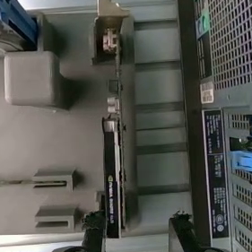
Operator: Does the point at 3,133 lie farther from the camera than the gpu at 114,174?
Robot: yes
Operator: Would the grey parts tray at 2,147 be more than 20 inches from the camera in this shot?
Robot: no
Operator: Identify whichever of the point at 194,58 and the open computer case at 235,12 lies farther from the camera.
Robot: point at 194,58
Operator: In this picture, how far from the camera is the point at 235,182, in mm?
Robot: 313
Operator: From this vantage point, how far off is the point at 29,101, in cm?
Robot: 19.6
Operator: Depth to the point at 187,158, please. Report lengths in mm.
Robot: 335
